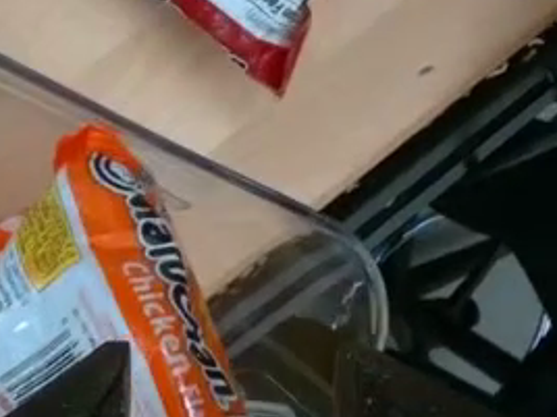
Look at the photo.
- How far away does the spot at (551, 13) sit from the point where this was shot?
(A) 11.8 inches
(B) 7.1 inches
- (A) 11.8 inches
- How far away does the spot at (7, 94) sit from the point where this was shot?
(A) 2.8 inches
(B) 1.6 inches
(C) 4.7 inches
(D) 8.1 inches
- (D) 8.1 inches
- How far away does the spot at (152, 110) sit from the point where this was shot?
(A) 18.8 inches
(B) 9.0 inches
(C) 13.0 inches
(D) 6.3 inches
- (B) 9.0 inches
- How far away does the spot at (171, 15) sit from the point where this was shot?
(A) 8.8 inches
(B) 6.1 inches
- (A) 8.8 inches
- How far away does the spot at (190, 94) sit from the point where this was shot?
(A) 9.2 inches
(B) 4.3 inches
- (A) 9.2 inches
- How far away does the spot at (476, 21) sit from the point where this was shot?
(A) 11.2 inches
(B) 21.4 inches
- (A) 11.2 inches
- distance from camera to the spot at (435, 158)?
(A) 18.6 inches
(B) 6.9 inches
(C) 11.4 inches
- (C) 11.4 inches
